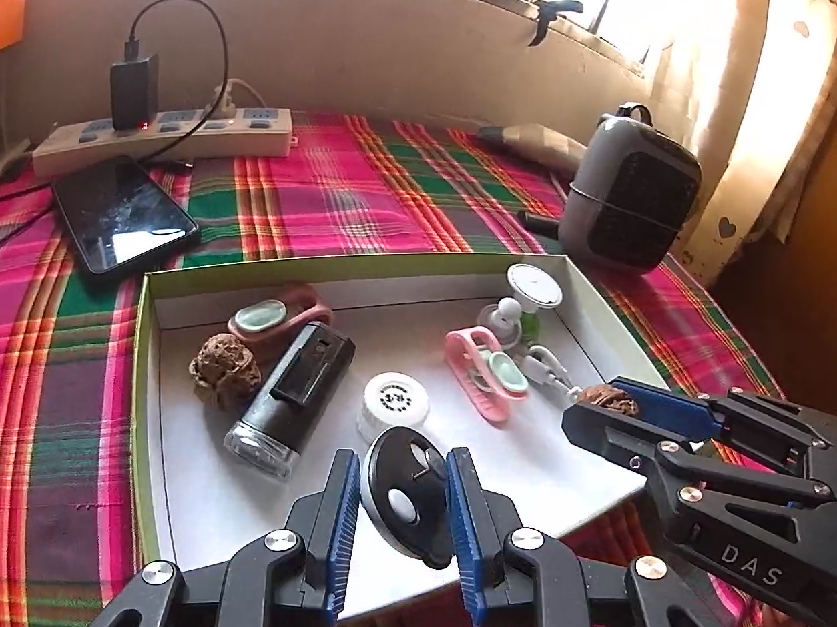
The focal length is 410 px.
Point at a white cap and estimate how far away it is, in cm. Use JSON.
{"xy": [395, 399], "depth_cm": 16.3}
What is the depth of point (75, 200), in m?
0.214
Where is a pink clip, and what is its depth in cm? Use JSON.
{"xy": [466, 359], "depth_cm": 20.1}
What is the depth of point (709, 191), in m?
0.410
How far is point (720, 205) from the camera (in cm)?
67.1
